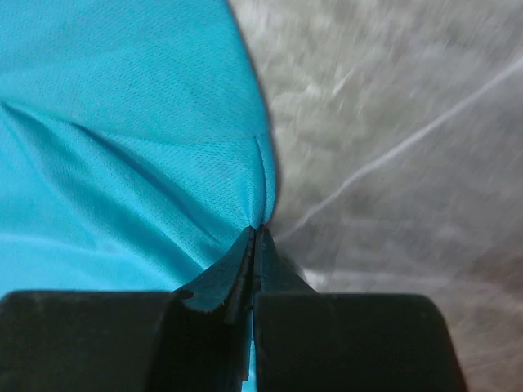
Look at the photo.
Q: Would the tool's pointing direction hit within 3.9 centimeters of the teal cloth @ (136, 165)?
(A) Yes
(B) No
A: B
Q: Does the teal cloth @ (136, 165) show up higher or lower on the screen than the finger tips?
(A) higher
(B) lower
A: A
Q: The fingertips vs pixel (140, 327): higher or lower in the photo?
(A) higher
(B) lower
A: A
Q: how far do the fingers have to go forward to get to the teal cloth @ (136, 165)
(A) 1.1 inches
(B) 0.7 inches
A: B
